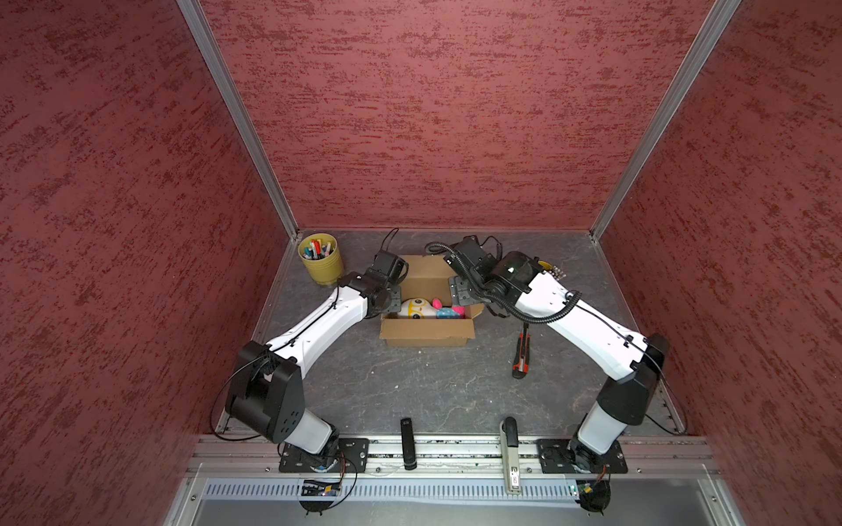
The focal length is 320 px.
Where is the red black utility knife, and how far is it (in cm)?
(522, 364), 89.3 cm
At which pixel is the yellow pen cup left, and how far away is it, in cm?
(320, 252), 100.7 cm
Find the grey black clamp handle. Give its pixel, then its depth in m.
(509, 435), 0.743 m
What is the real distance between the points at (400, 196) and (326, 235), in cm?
30.0
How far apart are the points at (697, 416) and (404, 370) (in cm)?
76.1
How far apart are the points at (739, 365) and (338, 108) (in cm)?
115.6
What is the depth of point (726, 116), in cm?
73.0
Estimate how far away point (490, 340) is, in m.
0.95
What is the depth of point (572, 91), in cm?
86.0
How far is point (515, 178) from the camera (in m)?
1.07
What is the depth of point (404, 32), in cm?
75.1
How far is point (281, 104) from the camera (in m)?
0.89
